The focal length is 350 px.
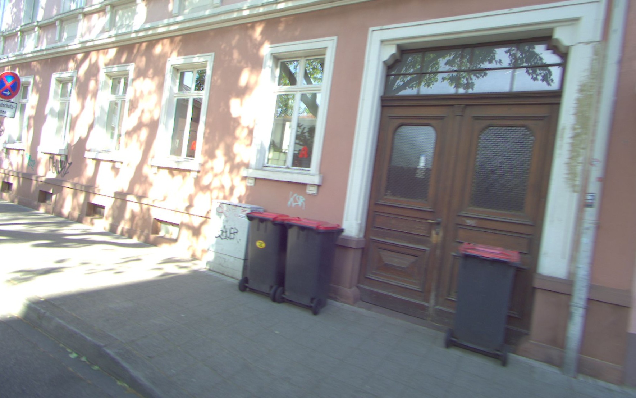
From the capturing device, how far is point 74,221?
8316 millimetres

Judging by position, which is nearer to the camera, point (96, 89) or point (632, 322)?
point (632, 322)

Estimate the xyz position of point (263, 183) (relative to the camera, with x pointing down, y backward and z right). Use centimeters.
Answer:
(-24, -571, -88)

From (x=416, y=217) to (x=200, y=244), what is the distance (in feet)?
12.3

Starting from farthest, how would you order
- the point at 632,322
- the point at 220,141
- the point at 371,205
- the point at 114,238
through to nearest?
1. the point at 114,238
2. the point at 220,141
3. the point at 371,205
4. the point at 632,322

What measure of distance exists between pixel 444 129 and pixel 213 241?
12.3ft

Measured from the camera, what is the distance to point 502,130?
14.1 ft

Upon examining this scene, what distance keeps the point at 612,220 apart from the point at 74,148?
1043cm

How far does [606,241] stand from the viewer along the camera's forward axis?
140 inches

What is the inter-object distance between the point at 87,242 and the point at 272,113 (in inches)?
166

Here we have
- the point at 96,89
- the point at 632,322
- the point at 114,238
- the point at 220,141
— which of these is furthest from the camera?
the point at 96,89

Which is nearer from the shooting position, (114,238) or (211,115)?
(211,115)

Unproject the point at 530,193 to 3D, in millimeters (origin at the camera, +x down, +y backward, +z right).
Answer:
(-65, -4067, 2395)

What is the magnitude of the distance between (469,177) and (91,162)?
8.23 metres

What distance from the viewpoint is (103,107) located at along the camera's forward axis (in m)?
8.38

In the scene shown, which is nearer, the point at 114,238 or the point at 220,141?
the point at 220,141

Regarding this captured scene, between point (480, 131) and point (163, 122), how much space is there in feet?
19.0

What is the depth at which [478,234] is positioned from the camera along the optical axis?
14.1ft

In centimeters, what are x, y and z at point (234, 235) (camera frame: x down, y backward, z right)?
(54, -538, -128)

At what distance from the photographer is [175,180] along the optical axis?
266 inches

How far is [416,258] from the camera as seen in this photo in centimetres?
467

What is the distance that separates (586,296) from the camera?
3411 millimetres

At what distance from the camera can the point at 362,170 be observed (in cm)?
488
